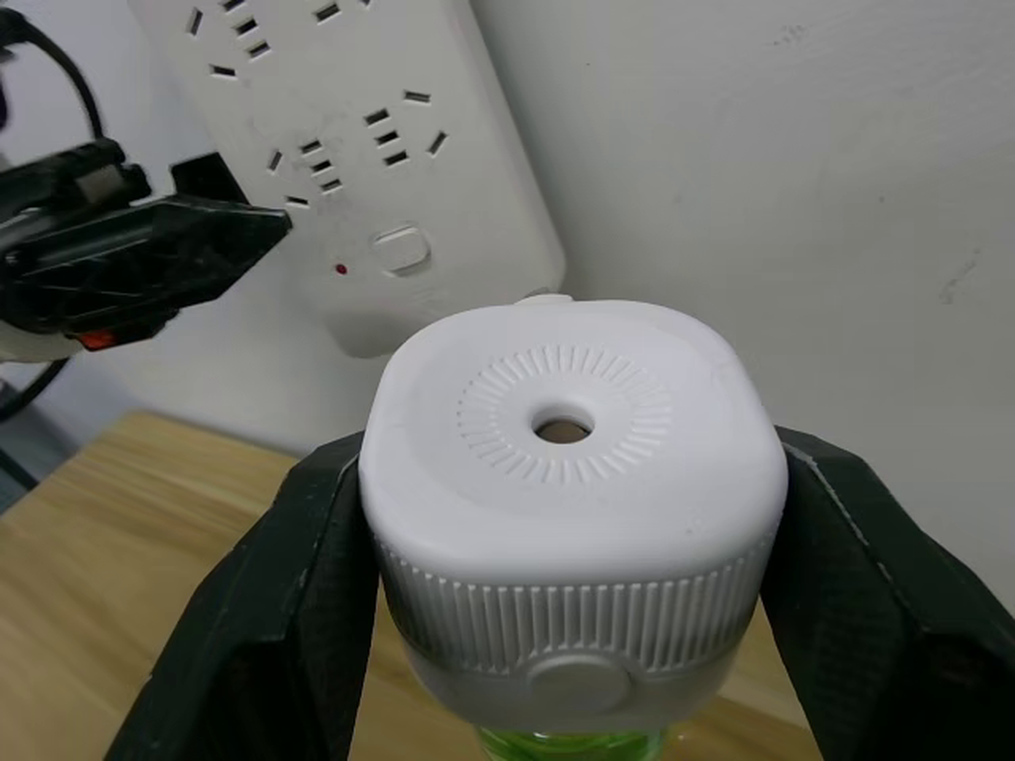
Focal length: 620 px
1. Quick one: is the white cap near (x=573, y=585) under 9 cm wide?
yes
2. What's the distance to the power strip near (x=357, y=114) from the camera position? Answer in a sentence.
Its depth is about 17.7 cm.
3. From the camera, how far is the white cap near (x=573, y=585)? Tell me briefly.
Close to 6.6 cm.
